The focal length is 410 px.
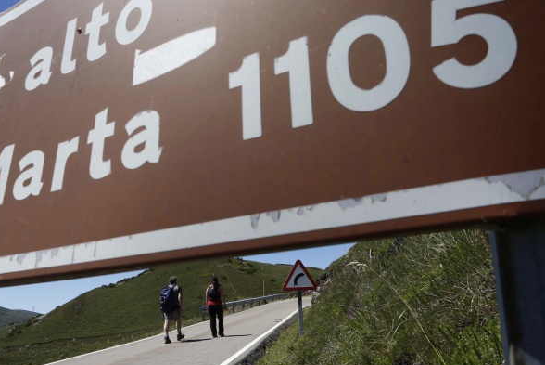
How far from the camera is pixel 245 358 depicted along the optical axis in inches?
309

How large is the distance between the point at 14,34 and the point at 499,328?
2.60 m

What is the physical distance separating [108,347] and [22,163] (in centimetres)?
1356

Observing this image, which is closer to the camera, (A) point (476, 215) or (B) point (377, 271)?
(A) point (476, 215)

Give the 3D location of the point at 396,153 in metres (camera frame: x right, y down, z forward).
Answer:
(0.23, -0.05, 0.75)

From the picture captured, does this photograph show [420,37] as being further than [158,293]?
No

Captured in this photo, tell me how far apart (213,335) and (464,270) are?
10.6 m

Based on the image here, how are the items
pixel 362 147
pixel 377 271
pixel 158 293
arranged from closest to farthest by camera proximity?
pixel 362 147 < pixel 377 271 < pixel 158 293

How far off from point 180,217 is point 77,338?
1906 inches

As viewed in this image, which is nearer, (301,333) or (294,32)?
(294,32)

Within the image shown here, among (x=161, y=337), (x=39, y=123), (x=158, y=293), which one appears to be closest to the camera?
(x=39, y=123)

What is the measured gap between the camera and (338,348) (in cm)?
382

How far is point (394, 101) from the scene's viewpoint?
2.54 feet

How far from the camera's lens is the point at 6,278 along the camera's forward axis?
122 centimetres

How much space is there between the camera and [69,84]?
1.42 metres

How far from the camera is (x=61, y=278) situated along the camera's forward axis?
1170 mm

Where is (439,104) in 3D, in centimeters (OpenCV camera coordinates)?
(30, -14, 73)

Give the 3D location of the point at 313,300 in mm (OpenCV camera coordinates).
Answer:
(1462, 4151, 14195)

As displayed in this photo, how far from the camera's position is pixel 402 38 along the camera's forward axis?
2.64 feet

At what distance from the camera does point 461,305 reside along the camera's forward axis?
253 cm

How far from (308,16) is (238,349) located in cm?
917

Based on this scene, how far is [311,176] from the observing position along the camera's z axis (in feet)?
2.70

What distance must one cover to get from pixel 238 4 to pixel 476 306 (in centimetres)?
224
